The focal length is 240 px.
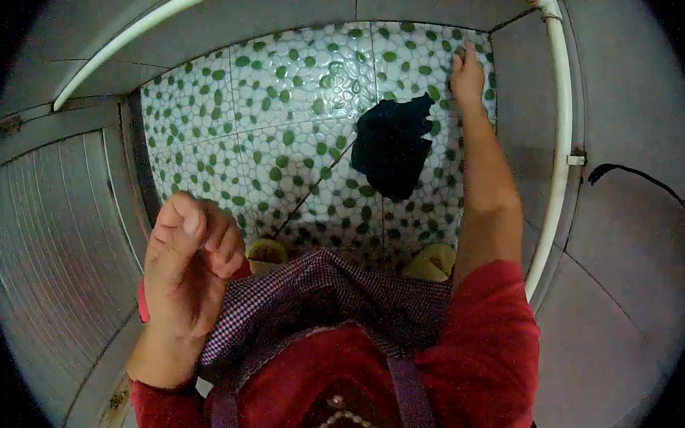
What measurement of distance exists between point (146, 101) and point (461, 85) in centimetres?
77.8

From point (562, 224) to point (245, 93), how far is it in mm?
646

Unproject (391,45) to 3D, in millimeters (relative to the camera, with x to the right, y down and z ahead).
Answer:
(100, -341, 388)

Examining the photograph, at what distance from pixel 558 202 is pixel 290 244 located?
0.56 metres

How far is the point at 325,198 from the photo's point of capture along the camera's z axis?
1.722 ft

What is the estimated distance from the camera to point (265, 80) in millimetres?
427

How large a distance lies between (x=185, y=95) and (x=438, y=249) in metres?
0.74

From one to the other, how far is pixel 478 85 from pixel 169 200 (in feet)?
1.56

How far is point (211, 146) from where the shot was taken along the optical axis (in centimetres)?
48.4

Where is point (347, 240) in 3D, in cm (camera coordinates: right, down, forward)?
(1.1, 6.2, 56.4)

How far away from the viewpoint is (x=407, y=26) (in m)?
0.37

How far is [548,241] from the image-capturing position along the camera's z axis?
0.24m

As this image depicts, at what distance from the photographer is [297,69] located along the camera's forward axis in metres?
0.42

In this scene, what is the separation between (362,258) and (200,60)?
638mm

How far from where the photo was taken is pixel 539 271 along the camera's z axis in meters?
0.26

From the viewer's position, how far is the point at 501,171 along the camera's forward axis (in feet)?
0.91

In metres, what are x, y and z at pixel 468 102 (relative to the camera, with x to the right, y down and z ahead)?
(0.215, -0.189, 0.332)

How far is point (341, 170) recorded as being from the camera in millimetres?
498
